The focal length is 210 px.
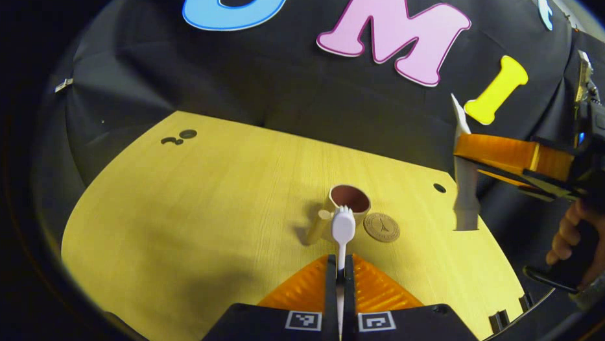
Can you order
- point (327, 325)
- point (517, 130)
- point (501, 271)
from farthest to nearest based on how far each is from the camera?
1. point (517, 130)
2. point (501, 271)
3. point (327, 325)

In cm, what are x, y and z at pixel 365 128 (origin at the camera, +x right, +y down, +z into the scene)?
(18.9, -14.8, 60.2)

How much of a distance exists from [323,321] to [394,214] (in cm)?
46.3

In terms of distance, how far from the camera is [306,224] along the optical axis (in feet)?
1.297

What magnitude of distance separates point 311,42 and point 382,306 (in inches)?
21.48

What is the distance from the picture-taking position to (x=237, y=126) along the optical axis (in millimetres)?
649

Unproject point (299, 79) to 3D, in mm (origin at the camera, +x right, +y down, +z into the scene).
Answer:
(-18, -269, 501)

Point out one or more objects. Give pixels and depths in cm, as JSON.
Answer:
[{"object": "cup", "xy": [349, 198], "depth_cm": 36.9}, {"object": "yellow wooden desktop", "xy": [187, 220], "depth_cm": 33.2}, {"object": "coaster", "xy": [381, 227], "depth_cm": 42.3}, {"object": "white toothbrush", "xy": [343, 228], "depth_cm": 12.1}]

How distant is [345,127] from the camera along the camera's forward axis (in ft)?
1.991

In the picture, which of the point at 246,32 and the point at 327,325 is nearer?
the point at 327,325

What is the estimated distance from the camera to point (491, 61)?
0.348 metres

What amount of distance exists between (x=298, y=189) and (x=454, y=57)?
1.930 ft

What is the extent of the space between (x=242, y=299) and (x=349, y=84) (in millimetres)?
579

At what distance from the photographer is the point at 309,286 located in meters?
0.100

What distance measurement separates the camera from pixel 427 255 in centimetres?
36.6

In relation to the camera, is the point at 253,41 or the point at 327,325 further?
the point at 253,41

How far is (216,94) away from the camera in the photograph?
54.0cm

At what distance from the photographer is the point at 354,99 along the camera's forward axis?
1.746 feet
